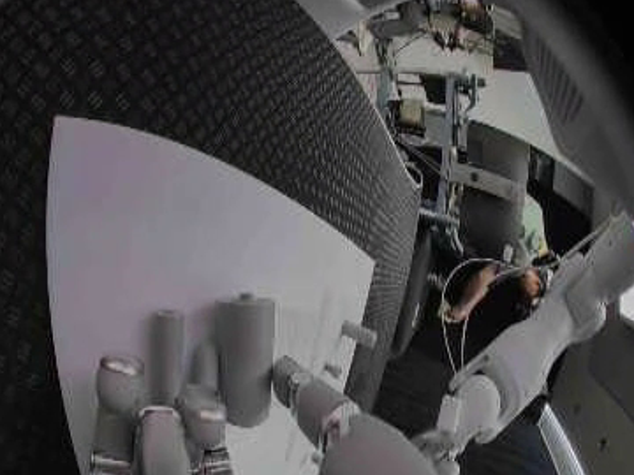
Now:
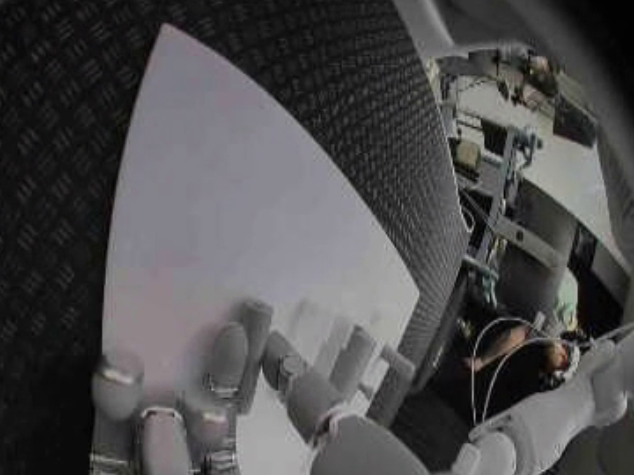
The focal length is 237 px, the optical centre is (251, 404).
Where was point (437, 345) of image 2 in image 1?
[412, 304]
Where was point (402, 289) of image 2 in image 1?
[356, 267]
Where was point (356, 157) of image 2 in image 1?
[276, 161]
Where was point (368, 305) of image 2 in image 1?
[318, 291]
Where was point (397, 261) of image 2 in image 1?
[341, 241]
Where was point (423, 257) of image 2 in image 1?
[372, 228]
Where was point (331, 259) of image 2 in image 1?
[268, 263]
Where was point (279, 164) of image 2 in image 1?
[196, 199]
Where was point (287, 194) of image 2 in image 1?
[210, 222]
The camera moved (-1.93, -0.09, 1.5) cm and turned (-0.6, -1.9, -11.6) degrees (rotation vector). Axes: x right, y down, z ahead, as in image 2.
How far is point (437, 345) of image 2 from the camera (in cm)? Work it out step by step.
In image 1: (412, 304)
Lens distortion: too large to triangulate
Depth ≈ 108.6 cm
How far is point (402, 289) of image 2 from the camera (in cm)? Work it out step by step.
In image 1: (356, 267)
Lens distortion: too large to triangulate
Depth ≈ 23.4 cm
